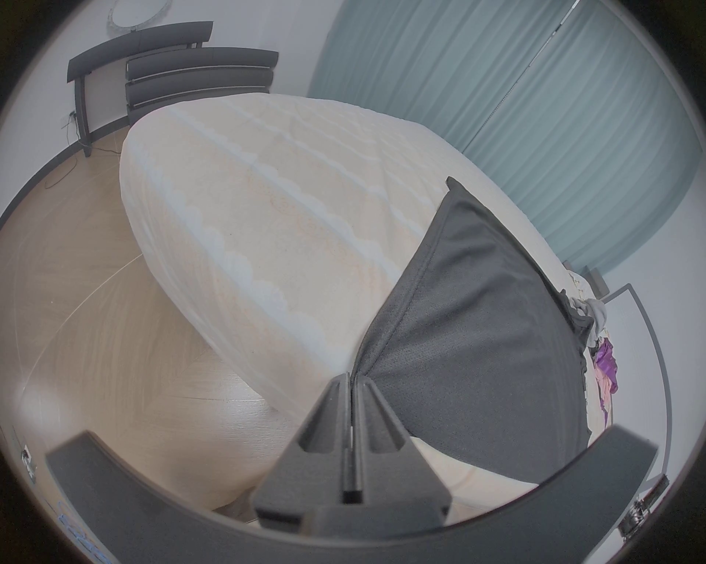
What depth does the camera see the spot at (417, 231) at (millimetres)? about 188 millimetres
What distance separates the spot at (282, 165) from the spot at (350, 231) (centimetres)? about 9.7 centimetres
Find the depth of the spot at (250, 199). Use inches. about 5.0 inches
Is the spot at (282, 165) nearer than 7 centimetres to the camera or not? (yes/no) no
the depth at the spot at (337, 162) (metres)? about 0.198 metres
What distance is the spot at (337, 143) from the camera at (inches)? about 9.2 inches
